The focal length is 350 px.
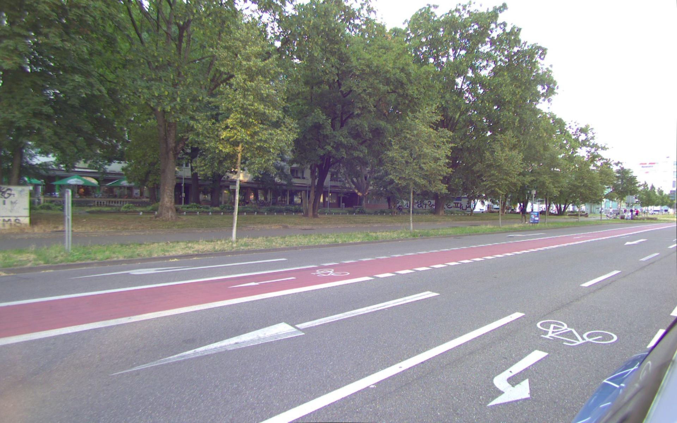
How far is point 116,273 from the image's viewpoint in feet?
25.1

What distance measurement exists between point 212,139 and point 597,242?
16.8 m

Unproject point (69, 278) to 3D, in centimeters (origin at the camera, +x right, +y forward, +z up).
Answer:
(-533, 704, -138)

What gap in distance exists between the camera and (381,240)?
49.8ft

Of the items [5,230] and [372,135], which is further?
[372,135]

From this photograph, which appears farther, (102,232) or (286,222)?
(286,222)

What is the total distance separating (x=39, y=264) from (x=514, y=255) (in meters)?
12.9

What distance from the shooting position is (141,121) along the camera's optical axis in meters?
22.5

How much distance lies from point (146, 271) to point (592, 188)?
4382 centimetres

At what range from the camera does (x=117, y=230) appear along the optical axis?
13844 millimetres

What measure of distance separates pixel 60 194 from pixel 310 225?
119ft

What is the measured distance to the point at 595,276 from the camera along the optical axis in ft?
25.5

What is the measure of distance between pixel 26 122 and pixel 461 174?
26.2 m

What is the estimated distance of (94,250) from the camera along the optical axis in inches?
371

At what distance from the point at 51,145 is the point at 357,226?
14687 millimetres

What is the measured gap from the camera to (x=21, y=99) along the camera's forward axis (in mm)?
10337

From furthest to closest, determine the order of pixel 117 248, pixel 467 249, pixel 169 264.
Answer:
1. pixel 467 249
2. pixel 117 248
3. pixel 169 264

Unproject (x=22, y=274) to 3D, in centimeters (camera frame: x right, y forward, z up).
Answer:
(-659, 741, -137)

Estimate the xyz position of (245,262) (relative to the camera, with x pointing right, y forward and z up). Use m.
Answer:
(-2.34, 9.24, -1.41)

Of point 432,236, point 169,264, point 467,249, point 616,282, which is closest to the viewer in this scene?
point 616,282

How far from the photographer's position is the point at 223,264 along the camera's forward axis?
888 cm

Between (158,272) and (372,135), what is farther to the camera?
(372,135)

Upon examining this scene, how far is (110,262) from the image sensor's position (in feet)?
28.8
